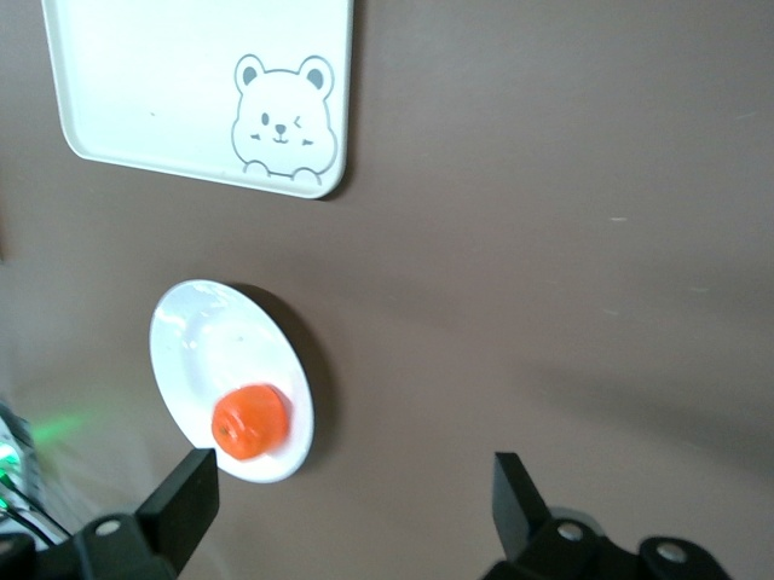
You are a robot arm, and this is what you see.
The distance from the fingertips to the orange is 30.7 cm.
The depth of the plate at pixel (215, 343) is 49.8 cm.
Measured against the claw, the plate at pixel (215, 343) lies left.
